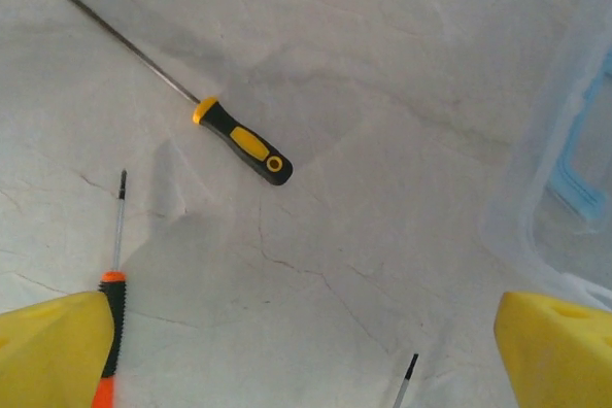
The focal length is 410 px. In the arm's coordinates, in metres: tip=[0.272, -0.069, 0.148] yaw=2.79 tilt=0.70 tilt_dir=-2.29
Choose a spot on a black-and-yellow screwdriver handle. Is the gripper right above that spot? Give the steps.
Black-and-yellow screwdriver handle: pixel (249, 145)
Going straight down, the gripper lands at: (231, 274)
Gap right in the picture ~ 0.007 m
Gap up in the picture ~ 0.066 m
Picture right, in the arm's axes = (cos(yaw), sin(yaw)) = (cos(2.79), sin(2.79)) = (-0.939, 0.344)
Picture up, in the arm's axes = (-sin(yaw), cos(yaw)) = (-0.344, -0.939)
Move = gap right * picture right + gap up * picture up = 0.007 * (-0.939, 0.344) + 0.066 * (-0.344, -0.939) = (-0.029, -0.060) m
Target = tip + move = (0.272, -0.069) + (-0.029, -0.060) = (0.243, -0.129) m
Length of the move = sqrt((-0.029)**2 + (-0.060)**2) = 0.067 m
Lined up (within 0.02 m)? 0.067 >= 0.02, so no
